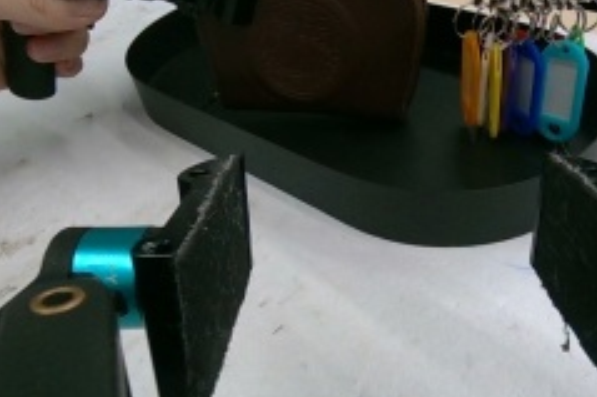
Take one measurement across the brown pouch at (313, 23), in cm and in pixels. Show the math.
Physical span ≈ 10.8 cm
Edges: (201, 15), (423, 31)
Span in pixels = sqrt((423 - 201)^2 + (31 - 15)^2) = 223 px
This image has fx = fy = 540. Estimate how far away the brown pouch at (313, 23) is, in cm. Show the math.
Distance from the camera = focal length * physical span / span in pixels = 540 * 10.8 / 223 = 26.2 cm
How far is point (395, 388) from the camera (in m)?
0.179
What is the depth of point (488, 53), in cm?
23.6
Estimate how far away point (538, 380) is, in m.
0.175
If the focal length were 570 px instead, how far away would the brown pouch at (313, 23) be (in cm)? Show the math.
Distance from the camera = focal length * physical span / span in pixels = 570 * 10.8 / 223 = 27.6 cm
